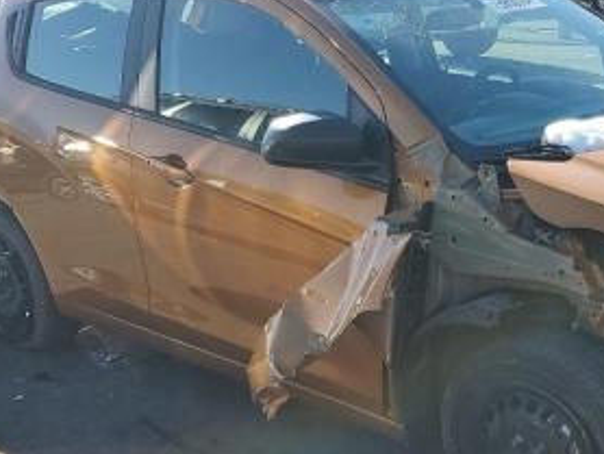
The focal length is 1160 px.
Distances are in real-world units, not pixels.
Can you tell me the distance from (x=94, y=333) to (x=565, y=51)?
253 centimetres

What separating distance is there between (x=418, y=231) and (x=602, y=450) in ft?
2.82

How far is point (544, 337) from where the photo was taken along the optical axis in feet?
10.8

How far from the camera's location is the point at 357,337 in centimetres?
376

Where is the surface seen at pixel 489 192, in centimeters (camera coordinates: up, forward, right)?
(10, 341, 56)

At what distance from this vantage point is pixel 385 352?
3.67 m

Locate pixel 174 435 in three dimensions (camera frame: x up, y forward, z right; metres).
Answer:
(-0.82, 4.58, -0.49)

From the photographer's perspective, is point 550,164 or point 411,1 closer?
point 550,164

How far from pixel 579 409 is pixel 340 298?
0.82 meters

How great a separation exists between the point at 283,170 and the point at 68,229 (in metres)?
1.40

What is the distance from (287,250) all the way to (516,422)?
3.22 ft

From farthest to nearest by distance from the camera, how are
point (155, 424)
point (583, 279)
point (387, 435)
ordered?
point (155, 424) > point (387, 435) > point (583, 279)

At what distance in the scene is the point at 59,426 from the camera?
15.6 feet

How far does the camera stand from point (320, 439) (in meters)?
4.40

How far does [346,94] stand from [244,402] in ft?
5.16

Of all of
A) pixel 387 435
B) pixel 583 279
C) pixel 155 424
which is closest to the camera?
pixel 583 279

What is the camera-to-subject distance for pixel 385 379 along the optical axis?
12.2ft

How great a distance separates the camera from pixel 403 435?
3.79 meters

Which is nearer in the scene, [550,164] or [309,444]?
[550,164]

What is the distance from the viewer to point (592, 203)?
3191 millimetres

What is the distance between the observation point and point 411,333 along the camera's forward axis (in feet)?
11.9

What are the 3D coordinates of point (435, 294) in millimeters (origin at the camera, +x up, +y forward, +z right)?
(-208, 3556, 413)

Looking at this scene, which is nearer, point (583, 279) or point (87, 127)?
point (583, 279)
